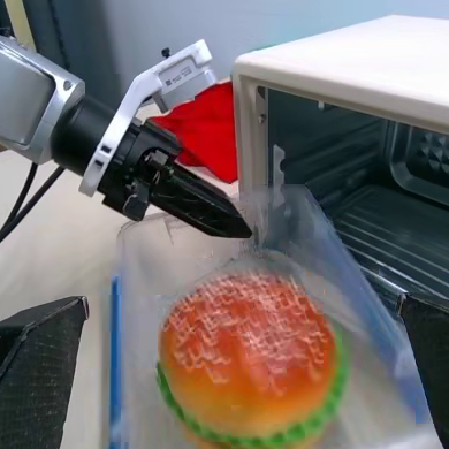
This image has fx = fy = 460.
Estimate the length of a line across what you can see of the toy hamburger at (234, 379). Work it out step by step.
Physical size ~ 8.8 cm
Opposite edges: (177, 416), (328, 320)
Apparent size = sqrt((328 - 177)**2 + (416 - 320)**2) = 179 px
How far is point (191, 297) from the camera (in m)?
0.239
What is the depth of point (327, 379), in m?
0.212
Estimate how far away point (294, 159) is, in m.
0.359
